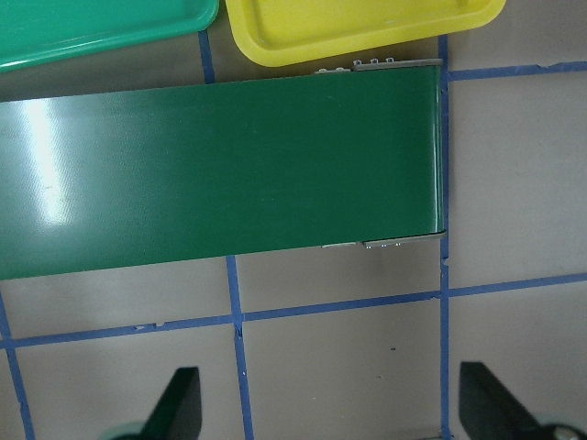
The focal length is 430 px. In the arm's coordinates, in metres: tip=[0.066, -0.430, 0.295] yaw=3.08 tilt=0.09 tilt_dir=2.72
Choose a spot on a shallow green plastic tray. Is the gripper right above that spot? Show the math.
Shallow green plastic tray: pixel (46, 31)
Spot straight below the gripper: (287, 248)
Error right in the image: about -0.217 m
Error up in the image: about 0.202 m
Image right, in the arm's axes = (cos(yaw), sin(yaw)) = (cos(3.08), sin(3.08)) = (-0.998, 0.062)
Image up, in the arm's axes = (-sin(yaw), cos(yaw)) = (-0.062, -0.998)
Move = error right * image right + error up * image up = -0.217 * (-0.998, 0.062) + 0.202 * (-0.062, -0.998) = (0.204, -0.215) m
New position = tip + move = (0.066, -0.430) + (0.204, -0.215) = (0.270, -0.645) m
Distance to move = sqrt(0.204^2 + (-0.215)^2) = 0.296 m
Lined up (within 0.02 m)? 0.296 >= 0.02, so no
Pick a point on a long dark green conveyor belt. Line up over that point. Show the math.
Long dark green conveyor belt: pixel (198, 171)
Spot straight below the gripper: (287, 248)
Error right in the image: about -0.075 m
Error up in the image: about 0.070 m
Image right, in the arm's axes = (cos(yaw), sin(yaw)) = (cos(3.08), sin(3.08)) = (-0.998, 0.062)
Image up, in the arm's axes = (-sin(yaw), cos(yaw)) = (-0.062, -0.998)
Move = error right * image right + error up * image up = -0.075 * (-0.998, 0.062) + 0.070 * (-0.062, -0.998) = (0.071, -0.075) m
New position = tip + move = (0.066, -0.430) + (0.071, -0.075) = (0.137, -0.505) m
Distance to move = sqrt(0.071^2 + (-0.075)^2) = 0.103 m
Lined up already (within 0.02 m)? 0.103 >= 0.02, so no
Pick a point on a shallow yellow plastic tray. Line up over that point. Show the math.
Shallow yellow plastic tray: pixel (278, 32)
Spot straight below the gripper: (287, 248)
Error right in the image: about 0.000 m
Error up in the image: about 0.201 m
Image right, in the arm's axes = (cos(yaw), sin(yaw)) = (cos(3.08), sin(3.08)) = (-0.998, 0.062)
Image up, in the arm's axes = (-sin(yaw), cos(yaw)) = (-0.062, -0.998)
Move = error right * image right + error up * image up = 0.000 * (-0.998, 0.062) + 0.201 * (-0.062, -0.998) = (-0.012, -0.201) m
New position = tip + move = (0.066, -0.430) + (-0.012, -0.201) = (0.054, -0.631) m
Distance to move = sqrt((-0.012)^2 + (-0.201)^2) = 0.201 m
Lined up already (within 0.02 m)? 0.201 >= 0.02, so no
